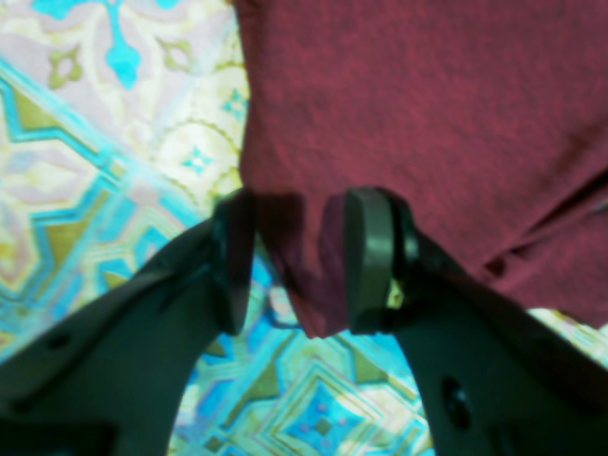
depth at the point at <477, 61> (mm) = 144
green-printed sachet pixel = no green-printed sachet visible
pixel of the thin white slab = thin white slab not found
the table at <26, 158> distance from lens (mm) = 140
